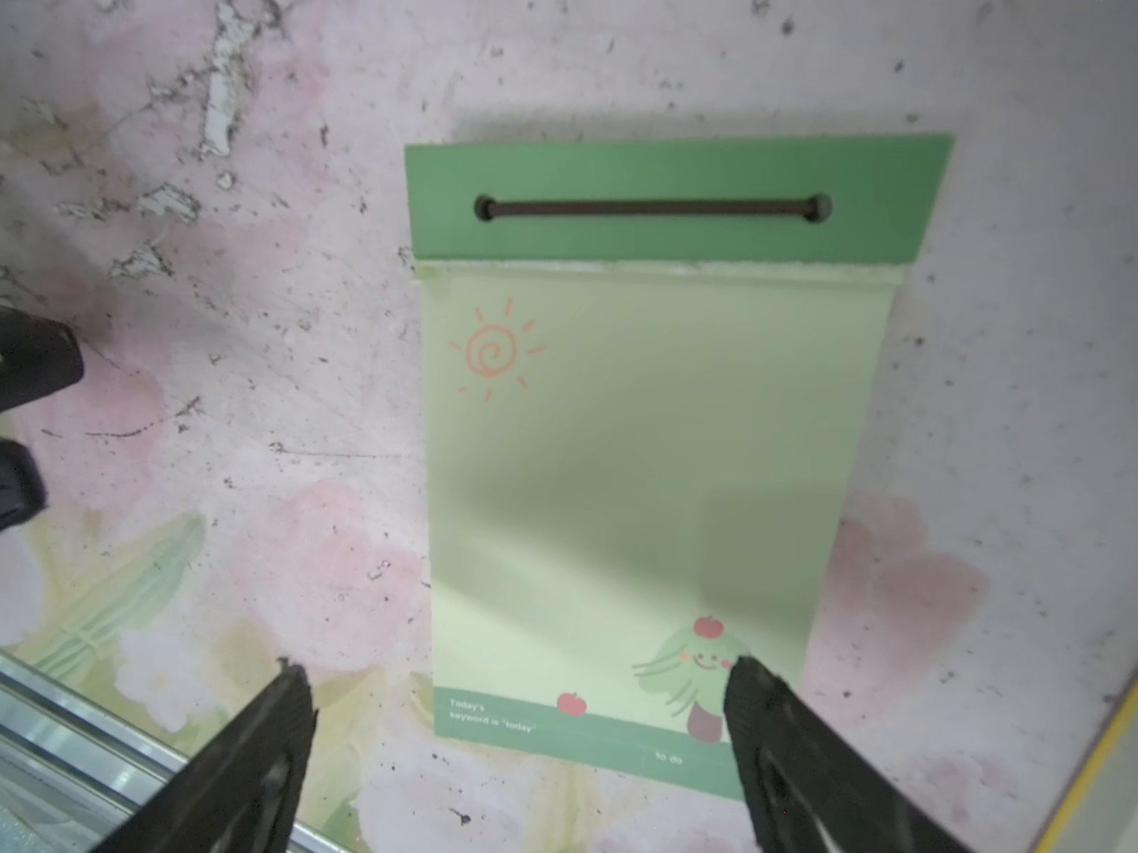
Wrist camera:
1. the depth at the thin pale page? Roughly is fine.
about 10 centimeters
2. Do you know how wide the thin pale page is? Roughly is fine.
about 9 centimeters
